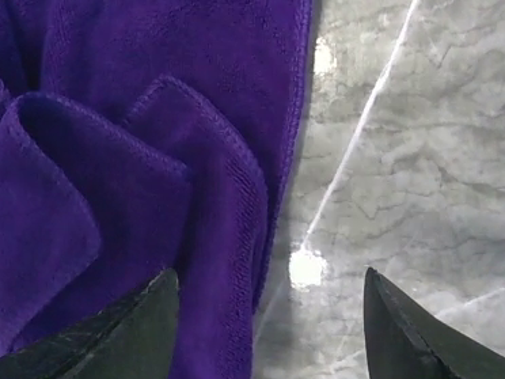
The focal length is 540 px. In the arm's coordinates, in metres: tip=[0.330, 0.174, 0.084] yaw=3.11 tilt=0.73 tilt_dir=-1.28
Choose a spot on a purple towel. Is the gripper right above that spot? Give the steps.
Purple towel: pixel (109, 45)
Spot straight below the gripper: (325, 232)
Gap right in the picture ~ -0.090 m
Gap up in the picture ~ 0.075 m
Picture right, in the arm's axes = (cos(yaw), sin(yaw)) = (cos(3.11), sin(3.11)) = (-1.000, 0.032)
Picture up, in the arm's axes = (-sin(yaw), cos(yaw)) = (-0.032, -1.000)
Move = gap right * picture right + gap up * picture up = -0.090 * (-1.000, 0.032) + 0.075 * (-0.032, -1.000) = (0.088, -0.078) m
Goal = tip + move = (0.330, 0.174) + (0.088, -0.078) = (0.418, 0.096) m
Distance to move = sqrt(0.088**2 + (-0.078)**2) = 0.118 m
Lined up (within 0.02 m)? 0.118 >= 0.02, so no
